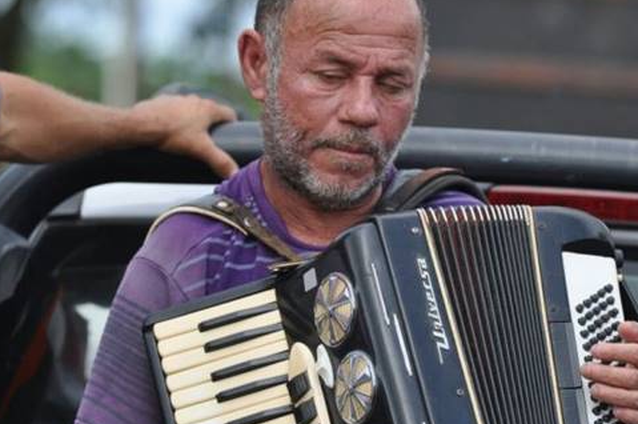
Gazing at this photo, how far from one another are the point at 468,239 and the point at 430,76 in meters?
12.7

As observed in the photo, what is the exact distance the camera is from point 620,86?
64.0 feet

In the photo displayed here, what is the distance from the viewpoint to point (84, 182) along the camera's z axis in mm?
8061

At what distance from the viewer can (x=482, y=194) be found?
286 inches

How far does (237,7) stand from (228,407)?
3468cm

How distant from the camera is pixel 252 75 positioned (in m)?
7.40

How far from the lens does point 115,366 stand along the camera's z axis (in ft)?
22.6

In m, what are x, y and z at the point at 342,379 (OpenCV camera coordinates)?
(0.04, 0.25, 6.42)

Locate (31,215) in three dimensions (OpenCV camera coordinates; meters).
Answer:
(-0.54, 0.01, 8.15)

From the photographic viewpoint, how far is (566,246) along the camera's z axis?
653 cm

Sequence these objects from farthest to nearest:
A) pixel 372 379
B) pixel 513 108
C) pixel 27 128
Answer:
pixel 513 108 → pixel 27 128 → pixel 372 379

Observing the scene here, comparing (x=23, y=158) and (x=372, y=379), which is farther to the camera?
(x=23, y=158)

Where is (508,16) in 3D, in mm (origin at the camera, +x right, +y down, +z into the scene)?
(827, -853, 19111)

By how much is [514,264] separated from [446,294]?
0.13 metres

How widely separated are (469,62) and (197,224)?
40.2 ft

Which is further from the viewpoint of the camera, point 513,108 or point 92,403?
point 513,108

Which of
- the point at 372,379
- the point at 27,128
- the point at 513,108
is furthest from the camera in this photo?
the point at 513,108

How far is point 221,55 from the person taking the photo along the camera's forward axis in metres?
45.5

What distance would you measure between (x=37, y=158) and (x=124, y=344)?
44.5 inches

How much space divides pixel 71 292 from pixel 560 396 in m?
1.90

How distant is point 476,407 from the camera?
6.32 meters

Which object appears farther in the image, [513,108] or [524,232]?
[513,108]

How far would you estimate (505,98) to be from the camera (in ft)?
63.1
